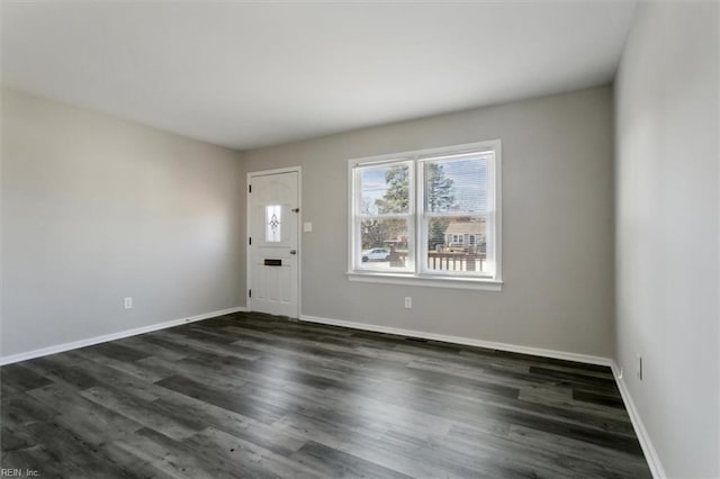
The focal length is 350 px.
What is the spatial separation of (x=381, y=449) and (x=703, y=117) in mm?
1981

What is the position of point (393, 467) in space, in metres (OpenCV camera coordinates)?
(0.16, 1.12, 1.71)

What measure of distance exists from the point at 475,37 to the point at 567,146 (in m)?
1.51

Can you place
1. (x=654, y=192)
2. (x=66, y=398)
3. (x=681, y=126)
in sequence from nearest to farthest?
(x=681, y=126) < (x=654, y=192) < (x=66, y=398)

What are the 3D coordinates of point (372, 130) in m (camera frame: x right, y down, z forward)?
(0.16, -1.34, 4.30)

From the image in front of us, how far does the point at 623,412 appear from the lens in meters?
2.24

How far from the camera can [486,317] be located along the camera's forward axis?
3590mm

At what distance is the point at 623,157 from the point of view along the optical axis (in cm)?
258

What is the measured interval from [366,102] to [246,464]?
3.14m

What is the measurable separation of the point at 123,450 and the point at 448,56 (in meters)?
3.25

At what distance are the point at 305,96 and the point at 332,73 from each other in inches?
21.4

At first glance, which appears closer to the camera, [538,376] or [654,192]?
[654,192]

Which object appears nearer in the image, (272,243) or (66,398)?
(66,398)

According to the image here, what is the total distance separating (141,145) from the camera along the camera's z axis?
4.16m

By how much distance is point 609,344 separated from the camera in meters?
3.08

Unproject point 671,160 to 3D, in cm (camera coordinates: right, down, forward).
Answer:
(136, -35, 152)

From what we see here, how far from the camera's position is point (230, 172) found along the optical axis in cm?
532

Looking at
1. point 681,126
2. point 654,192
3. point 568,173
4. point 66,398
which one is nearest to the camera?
point 681,126

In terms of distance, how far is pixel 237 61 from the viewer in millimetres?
2695

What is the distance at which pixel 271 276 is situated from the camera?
17.0 feet

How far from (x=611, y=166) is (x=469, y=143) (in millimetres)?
1273

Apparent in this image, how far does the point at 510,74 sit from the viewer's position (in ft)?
9.53

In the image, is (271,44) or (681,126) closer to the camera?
(681,126)
